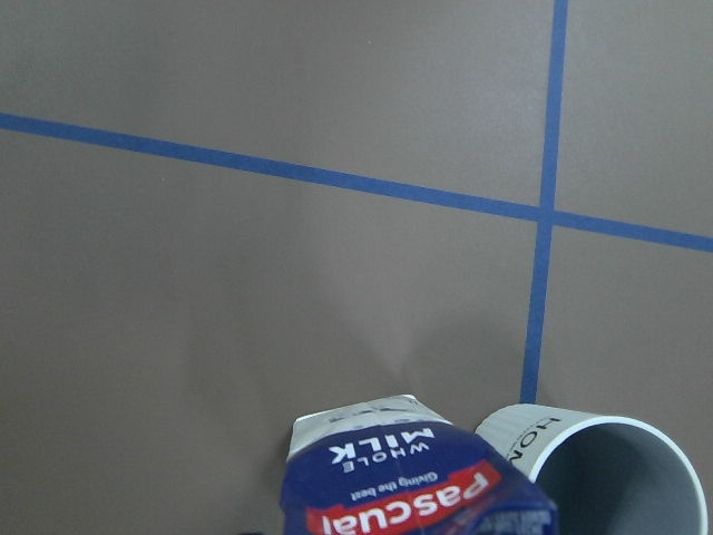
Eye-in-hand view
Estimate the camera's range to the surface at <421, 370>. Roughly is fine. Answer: Roughly 12in.
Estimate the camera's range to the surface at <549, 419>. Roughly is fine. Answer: Roughly 10in.
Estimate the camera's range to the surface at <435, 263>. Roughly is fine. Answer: Roughly 13in.
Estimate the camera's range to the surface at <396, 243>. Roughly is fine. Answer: Roughly 13in.
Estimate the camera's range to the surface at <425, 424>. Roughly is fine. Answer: Roughly 7in.
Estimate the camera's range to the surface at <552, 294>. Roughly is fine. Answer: Roughly 13in.
